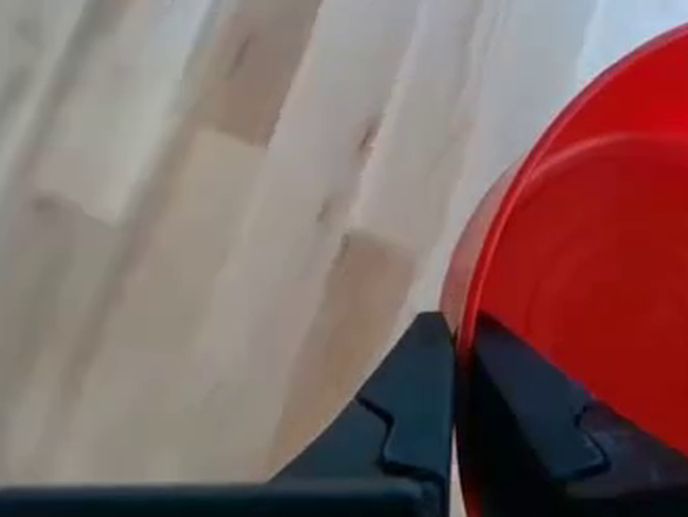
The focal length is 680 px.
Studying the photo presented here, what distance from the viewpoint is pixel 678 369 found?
14.5 cm

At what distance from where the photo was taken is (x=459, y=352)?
9.1cm

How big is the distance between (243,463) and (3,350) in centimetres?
10.1

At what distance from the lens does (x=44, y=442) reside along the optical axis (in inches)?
10.36

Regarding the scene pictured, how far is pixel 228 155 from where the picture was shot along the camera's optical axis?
0.286 m

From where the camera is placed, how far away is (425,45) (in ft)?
1.035

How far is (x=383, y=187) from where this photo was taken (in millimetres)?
307

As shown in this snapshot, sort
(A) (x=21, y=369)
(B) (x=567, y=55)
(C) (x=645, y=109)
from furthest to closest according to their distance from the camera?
(B) (x=567, y=55)
(A) (x=21, y=369)
(C) (x=645, y=109)

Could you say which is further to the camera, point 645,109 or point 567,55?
point 567,55

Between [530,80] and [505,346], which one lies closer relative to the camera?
[505,346]

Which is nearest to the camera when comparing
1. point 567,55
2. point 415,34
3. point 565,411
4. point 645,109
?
point 565,411

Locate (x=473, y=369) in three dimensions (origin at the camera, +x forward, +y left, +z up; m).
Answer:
(0.088, -0.017, -0.014)

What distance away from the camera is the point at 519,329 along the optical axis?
136mm

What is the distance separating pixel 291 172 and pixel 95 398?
11.8 cm

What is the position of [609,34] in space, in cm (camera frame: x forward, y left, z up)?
(35.0, -14.3, 12.0)

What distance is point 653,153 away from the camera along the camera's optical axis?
0.138 meters

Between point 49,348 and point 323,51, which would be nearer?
point 49,348

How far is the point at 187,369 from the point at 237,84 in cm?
11.9

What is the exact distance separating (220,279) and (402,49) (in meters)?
0.134

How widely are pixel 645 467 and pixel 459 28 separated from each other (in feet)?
0.963

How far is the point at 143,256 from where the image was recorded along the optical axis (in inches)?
10.82

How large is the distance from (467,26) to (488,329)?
0.260 meters

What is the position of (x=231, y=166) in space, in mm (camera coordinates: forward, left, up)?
(286, 46, 39)
